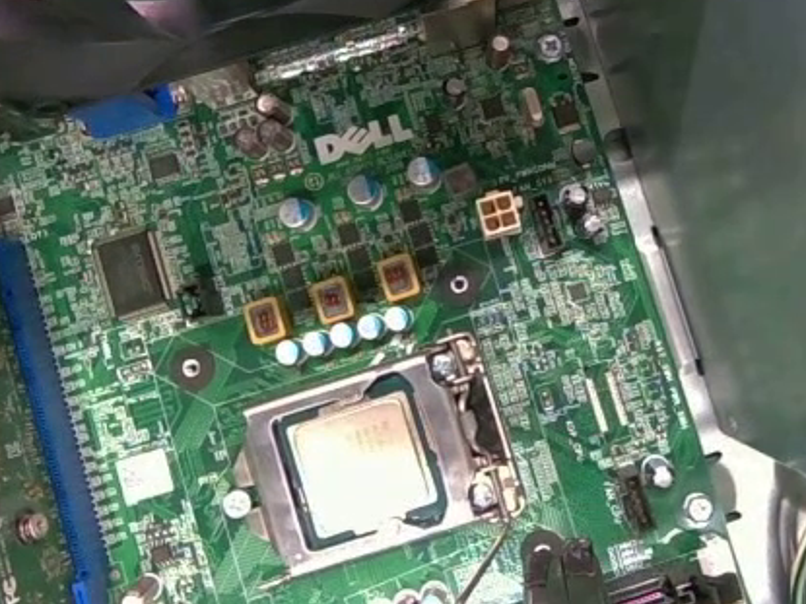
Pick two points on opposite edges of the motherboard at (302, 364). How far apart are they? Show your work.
Actual span: about 16.1 cm
Endpoints: (41, 441), (641, 266)
Span in the image = sqrt((641 - 41)^2 + (441 - 266)^2) = 625 px
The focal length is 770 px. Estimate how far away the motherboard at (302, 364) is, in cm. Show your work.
Distance from the camera = focal length * actual span / span in the image = 770 * 16.1 / 625 = 19.8 cm
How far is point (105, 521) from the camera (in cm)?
20.0
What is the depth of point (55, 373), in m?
0.201
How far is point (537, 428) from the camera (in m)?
0.206
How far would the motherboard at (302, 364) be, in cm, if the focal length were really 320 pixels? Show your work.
Distance from the camera = focal length * actual span / span in the image = 320 * 16.1 / 625 = 8.2 cm
